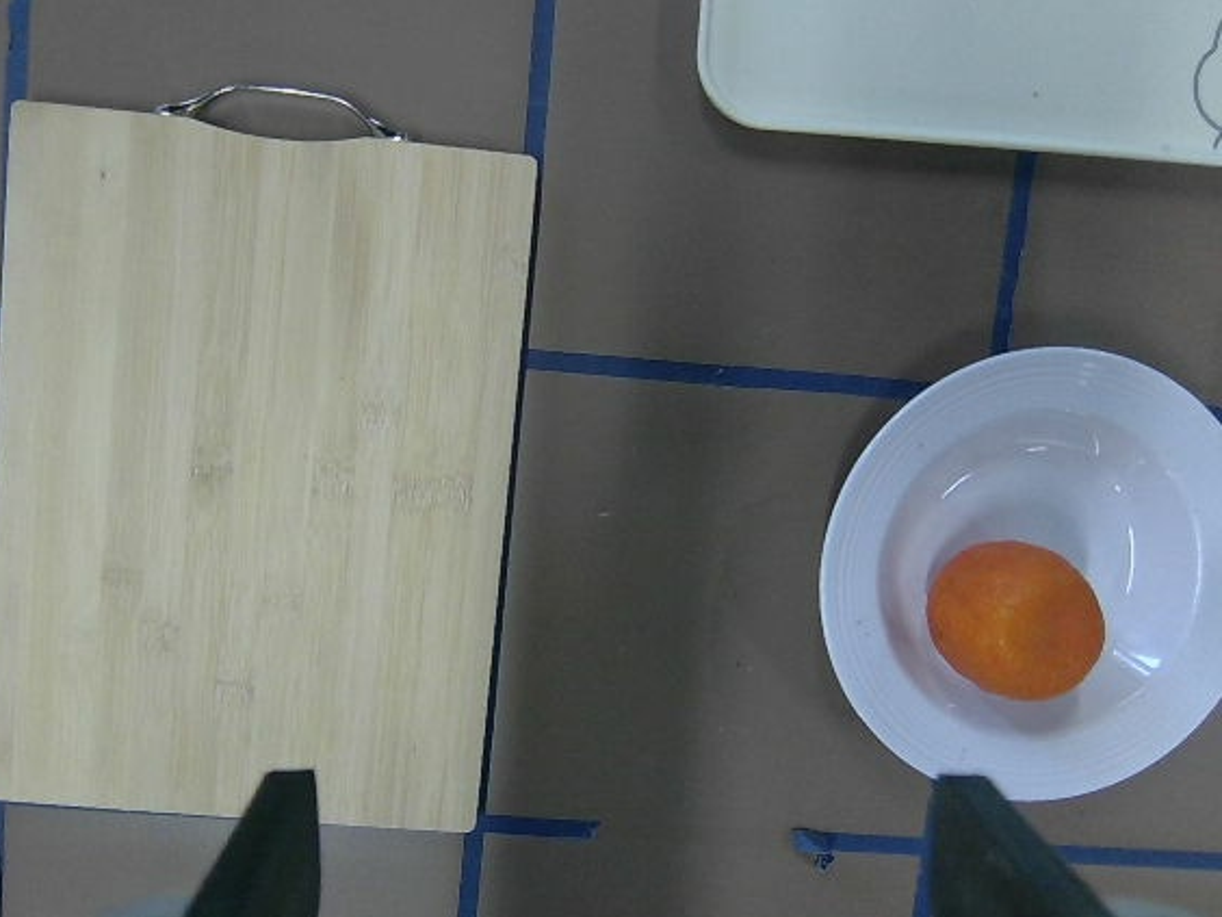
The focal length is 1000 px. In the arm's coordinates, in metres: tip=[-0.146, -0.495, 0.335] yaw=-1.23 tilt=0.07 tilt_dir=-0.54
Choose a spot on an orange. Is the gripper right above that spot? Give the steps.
Orange: pixel (1017, 625)
Spot straight below the gripper: (528, 518)
Offset right in the image ≈ 0.214 m
Offset up in the image ≈ -0.045 m
Image right, in the arm's axes = (cos(yaw), sin(yaw)) = (cos(-1.23), sin(-1.23)) = (0.334, -0.942)
Image up, in the arm's axes = (-sin(yaw), cos(yaw)) = (0.942, 0.334)
Move = offset right × image right + offset up × image up = 0.214 × (0.334, -0.942) + (-0.045) × (0.942, 0.334) = (0.029, -0.217) m
Target = tip + move = (-0.146, -0.495) + (0.029, -0.217) = (-0.117, -0.712) m
Length of the move = √(0.029² + (-0.217)²) = 0.219 m
Lined up (within 0.02 m)? 0.219 ≥ 0.02, so no
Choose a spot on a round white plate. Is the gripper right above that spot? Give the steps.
Round white plate: pixel (1075, 451)
Spot straight below the gripper: (528, 518)
Offset right in the image ≈ 0.270 m
Offset up in the image ≈ 0.028 m
Image right, in the arm's axes = (cos(yaw), sin(yaw)) = (cos(-1.23), sin(-1.23)) = (0.334, -0.942)
Image up, in the arm's axes = (-sin(yaw), cos(yaw)) = (0.942, 0.334)
Move = offset right × image right + offset up × image up = 0.270 × (0.334, -0.942) + 0.028 × (0.942, 0.334) = (0.117, -0.245) m
Target = tip + move = (-0.146, -0.495) + (0.117, -0.245) = (-0.029, -0.740) m
Length of the move = √(0.117² + (-0.245)²) = 0.272 m
Lined up (within 0.02 m)? 0.272 ≥ 0.02, so no
